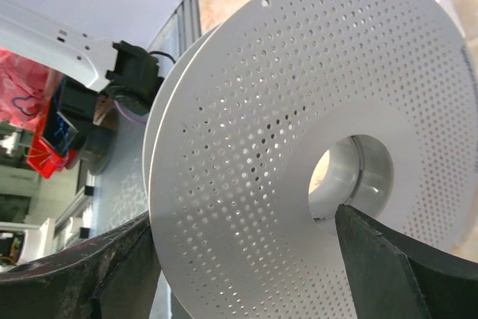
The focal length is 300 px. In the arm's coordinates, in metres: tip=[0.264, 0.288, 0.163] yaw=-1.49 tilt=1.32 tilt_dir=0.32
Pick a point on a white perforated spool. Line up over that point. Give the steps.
White perforated spool: pixel (315, 72)
Spot straight below the gripper: (255, 210)
Gap right in the image ~ 0.049 m
Gap up in the image ~ 0.048 m
Image right, in the arm's axes = (cos(yaw), sin(yaw)) = (cos(-1.49), sin(-1.49)) = (0.081, -0.997)
Image up, in the arm's axes = (-sin(yaw), cos(yaw)) = (0.997, 0.081)
Move = gap right * image right + gap up * image up = 0.049 * (0.081, -0.997) + 0.048 * (0.997, 0.081) = (0.052, -0.045) m
Target = tip + move = (0.264, 0.288) + (0.052, -0.045) = (0.316, 0.243) m
Length of the move = sqrt(0.052**2 + (-0.045)**2) = 0.069 m
Lined up before moving (within 0.02 m)? 0.069 >= 0.02, so no
